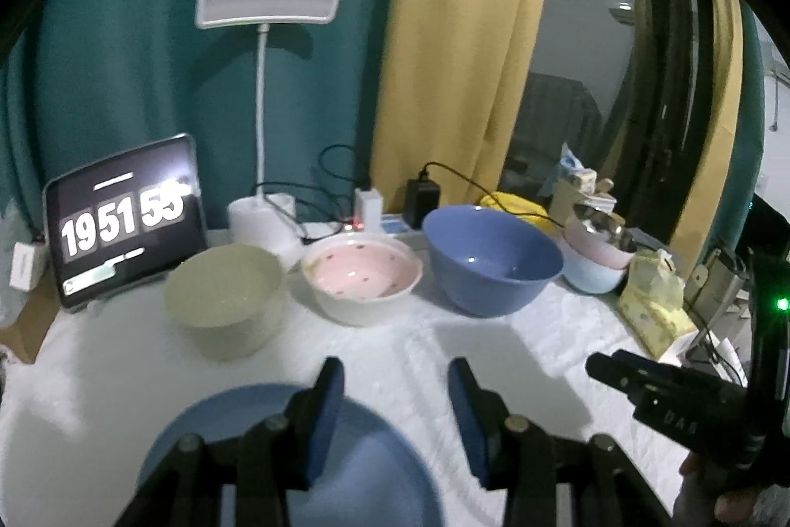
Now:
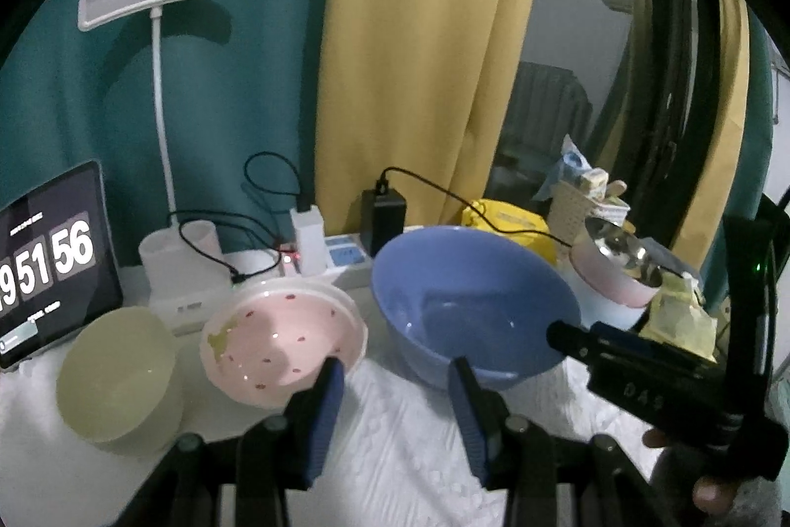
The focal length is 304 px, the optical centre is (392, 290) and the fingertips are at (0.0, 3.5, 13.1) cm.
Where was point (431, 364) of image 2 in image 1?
[468, 293]
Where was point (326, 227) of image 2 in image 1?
[383, 203]
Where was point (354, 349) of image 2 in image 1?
[408, 280]
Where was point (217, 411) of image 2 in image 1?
[302, 324]
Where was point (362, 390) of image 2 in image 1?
[410, 317]
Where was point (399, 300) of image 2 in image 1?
[437, 253]
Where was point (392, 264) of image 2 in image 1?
[435, 226]
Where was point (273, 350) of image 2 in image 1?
[344, 285]
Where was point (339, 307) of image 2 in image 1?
[397, 252]
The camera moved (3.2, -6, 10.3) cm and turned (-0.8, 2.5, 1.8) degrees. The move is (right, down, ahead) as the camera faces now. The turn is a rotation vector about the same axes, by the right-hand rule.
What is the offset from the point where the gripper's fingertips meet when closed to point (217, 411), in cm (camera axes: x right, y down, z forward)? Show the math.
Match in image 1: (302, 324)
Lens distortion: too large to triangulate
Depth by eye ≈ 19.7 cm
Right of the camera ≈ -13.9 cm
Down from the camera ≈ 9.6 cm
From the fingertips = (right, down, depth) - fingertips = (-13.9, 9.6, 19.7) - (0.0, 3.5, 13.1) = (-13.9, 6.1, 6.6) cm
Between the fingers? no
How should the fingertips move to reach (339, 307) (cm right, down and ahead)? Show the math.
Match in image 1: (397, 252)
Lens distortion: small
With the camera's turn undone = (397, 252) rotated by (0.8, -2.5, -1.8) degrees = (382, 248)
Disparity in y = 248 - 307 = -59 px
Pixels from centre = 248 - 290 = -42 px
Depth = (focal length × move down - pixels from centre × move ahead) / disparity = (304 × (-6) - (-42) × 10.3) / (-59) = (-1824 - (-432.6)) / (-59) = -1391.4 / (-59) = 23.6 cm
Right of the camera = (x - centre x) × depth / focal length = (339 - 392) × 23.6 / 304 = -4.1 cm
Down from the camera = (y - centre y) × depth / focal length = (307 - 290) × 23.6 / 304 = 1.3 cm
From the fingertips = (right, down, depth) - fingertips = (-4.1, 1.3, 23.6) - (0.0, 3.5, 13.1) = (-4.1, -2.2, 10.5) cm
Between the fingers? no
